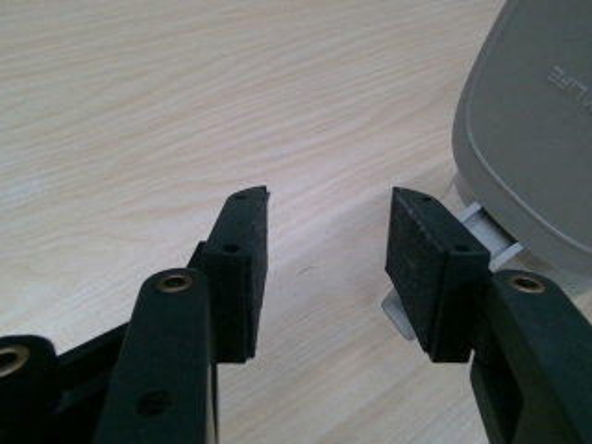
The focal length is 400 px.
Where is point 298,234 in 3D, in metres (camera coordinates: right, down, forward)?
(0.002, 0.007, 0.234)

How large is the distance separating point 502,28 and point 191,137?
20.3 centimetres

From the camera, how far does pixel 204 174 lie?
25.1 centimetres

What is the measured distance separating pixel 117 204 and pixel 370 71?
0.740 feet

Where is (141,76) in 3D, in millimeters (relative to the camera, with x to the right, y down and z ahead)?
(-113, -106, 295)

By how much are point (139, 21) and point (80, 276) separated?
233 millimetres

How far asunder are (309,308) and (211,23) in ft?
0.873

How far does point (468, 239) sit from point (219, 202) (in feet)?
0.584

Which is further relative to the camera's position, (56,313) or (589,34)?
(56,313)

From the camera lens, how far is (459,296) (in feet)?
0.265

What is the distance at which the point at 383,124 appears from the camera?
0.298m

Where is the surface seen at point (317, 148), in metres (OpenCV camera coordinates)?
(0.015, -0.050, 0.275)

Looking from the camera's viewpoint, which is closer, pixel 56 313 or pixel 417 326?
pixel 417 326

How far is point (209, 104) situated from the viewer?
11.28 inches

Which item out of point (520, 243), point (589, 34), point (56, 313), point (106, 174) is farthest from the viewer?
point (106, 174)

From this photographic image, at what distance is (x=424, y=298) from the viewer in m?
0.088

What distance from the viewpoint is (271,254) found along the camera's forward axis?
224mm

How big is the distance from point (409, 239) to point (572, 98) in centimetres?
5.5

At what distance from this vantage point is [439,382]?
19.6 cm

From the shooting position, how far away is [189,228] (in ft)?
0.748

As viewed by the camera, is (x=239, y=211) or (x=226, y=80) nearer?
(x=239, y=211)

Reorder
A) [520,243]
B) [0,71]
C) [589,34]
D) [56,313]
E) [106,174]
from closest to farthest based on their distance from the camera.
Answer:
[589,34]
[520,243]
[56,313]
[106,174]
[0,71]

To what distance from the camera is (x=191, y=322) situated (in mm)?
66
